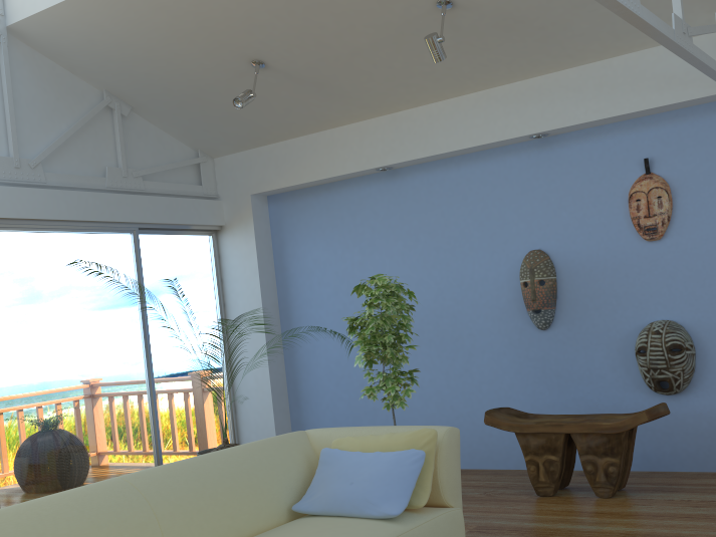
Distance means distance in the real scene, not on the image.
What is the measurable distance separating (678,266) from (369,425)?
2574 millimetres

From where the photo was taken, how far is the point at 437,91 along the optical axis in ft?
19.6

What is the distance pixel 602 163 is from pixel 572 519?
2.31 meters

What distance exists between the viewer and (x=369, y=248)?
668 cm

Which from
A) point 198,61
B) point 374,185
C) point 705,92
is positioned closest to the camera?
point 705,92

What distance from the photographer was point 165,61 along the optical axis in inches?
237

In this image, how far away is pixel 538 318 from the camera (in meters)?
5.84

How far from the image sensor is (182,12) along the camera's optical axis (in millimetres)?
5485

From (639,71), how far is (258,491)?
11.1 ft

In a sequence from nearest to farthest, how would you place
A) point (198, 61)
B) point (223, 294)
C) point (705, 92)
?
1. point (705, 92)
2. point (198, 61)
3. point (223, 294)

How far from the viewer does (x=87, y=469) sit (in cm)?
594

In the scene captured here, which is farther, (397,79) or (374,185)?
(374,185)

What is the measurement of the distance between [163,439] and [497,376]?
2.51 metres

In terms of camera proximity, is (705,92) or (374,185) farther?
(374,185)

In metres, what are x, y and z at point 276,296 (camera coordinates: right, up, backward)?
(-0.65, -0.23, -7.19)

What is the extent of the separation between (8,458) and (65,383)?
2.04ft

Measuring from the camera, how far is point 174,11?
548cm

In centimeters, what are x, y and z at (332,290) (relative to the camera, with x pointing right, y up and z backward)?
(-19, -17, -688)

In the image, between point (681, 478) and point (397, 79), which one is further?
point (397, 79)

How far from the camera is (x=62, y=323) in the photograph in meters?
5.93

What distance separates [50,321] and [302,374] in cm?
205

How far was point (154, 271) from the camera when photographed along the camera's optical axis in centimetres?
671

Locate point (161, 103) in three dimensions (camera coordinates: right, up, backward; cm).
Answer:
(-143, 119, -655)
